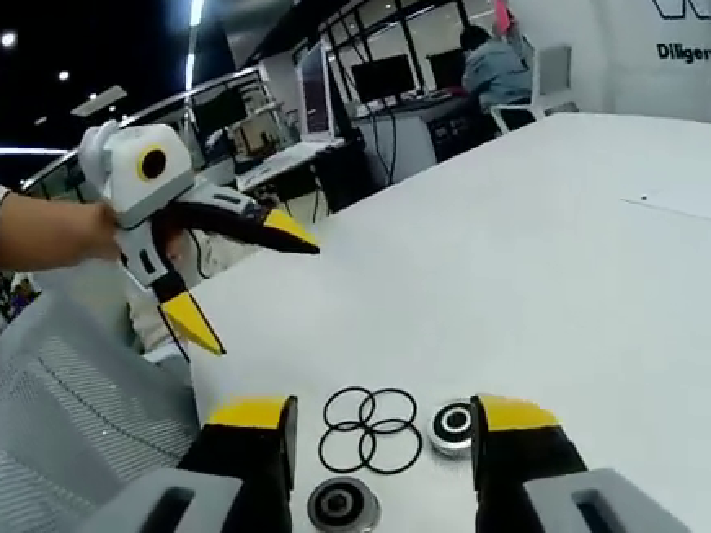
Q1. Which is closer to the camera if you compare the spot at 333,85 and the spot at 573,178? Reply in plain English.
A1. The spot at 573,178 is nearer.

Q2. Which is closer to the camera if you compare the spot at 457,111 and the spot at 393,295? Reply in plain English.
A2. The spot at 393,295 is nearer.

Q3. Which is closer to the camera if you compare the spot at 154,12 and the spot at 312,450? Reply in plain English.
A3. The spot at 312,450 is nearer.

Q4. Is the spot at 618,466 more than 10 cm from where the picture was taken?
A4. yes

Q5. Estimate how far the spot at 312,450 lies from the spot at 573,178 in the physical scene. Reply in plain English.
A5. It's about 53.4 cm.

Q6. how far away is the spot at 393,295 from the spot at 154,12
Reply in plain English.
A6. roughly 386.0 cm

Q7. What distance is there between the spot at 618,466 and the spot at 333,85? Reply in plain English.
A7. Close to 91.2 cm.

